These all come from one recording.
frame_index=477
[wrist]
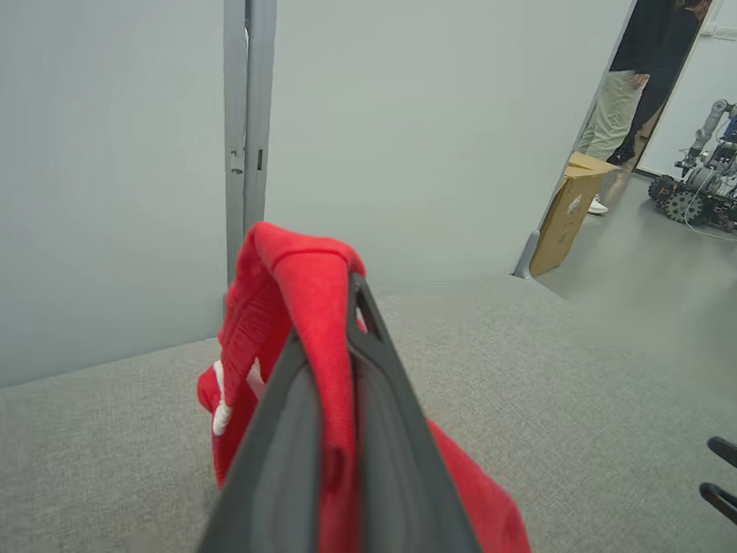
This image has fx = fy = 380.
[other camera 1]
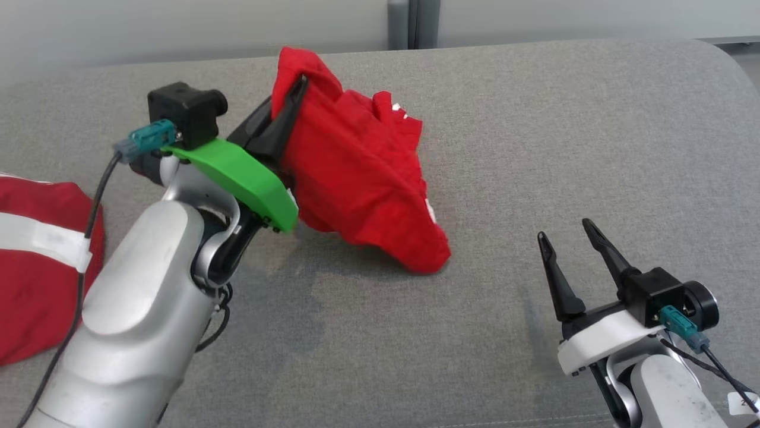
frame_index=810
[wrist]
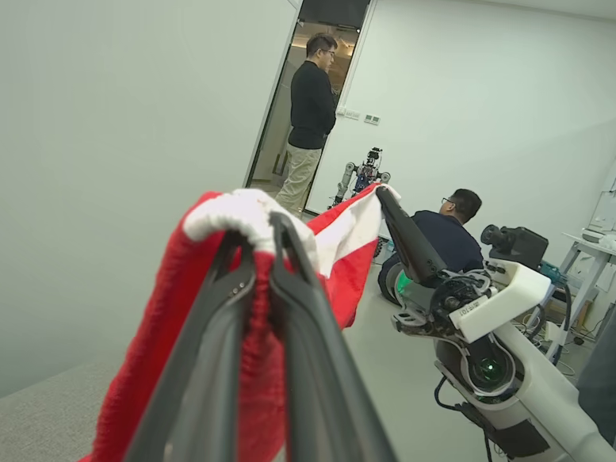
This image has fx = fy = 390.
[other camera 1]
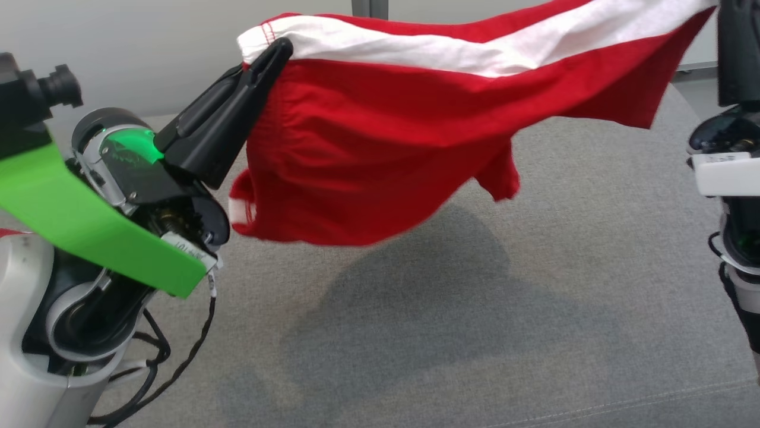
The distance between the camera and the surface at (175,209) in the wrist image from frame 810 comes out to 1.054 m.
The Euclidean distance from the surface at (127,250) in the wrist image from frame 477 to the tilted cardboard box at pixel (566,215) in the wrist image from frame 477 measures 1.243 m.
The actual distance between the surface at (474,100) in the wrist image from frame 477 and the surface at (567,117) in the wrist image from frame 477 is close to 0.348 m.
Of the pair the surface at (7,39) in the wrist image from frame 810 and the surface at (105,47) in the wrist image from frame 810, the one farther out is the surface at (105,47) in the wrist image from frame 810.
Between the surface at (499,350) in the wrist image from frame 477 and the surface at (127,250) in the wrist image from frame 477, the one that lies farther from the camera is the surface at (127,250) in the wrist image from frame 477.
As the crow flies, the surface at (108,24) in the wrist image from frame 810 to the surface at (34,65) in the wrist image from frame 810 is 0.167 m.
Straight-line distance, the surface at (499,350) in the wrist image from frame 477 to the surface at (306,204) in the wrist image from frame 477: 0.415 m.
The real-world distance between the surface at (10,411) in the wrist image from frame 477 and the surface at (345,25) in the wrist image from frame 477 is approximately 0.598 m.
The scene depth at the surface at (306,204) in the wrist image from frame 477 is 0.675 m.
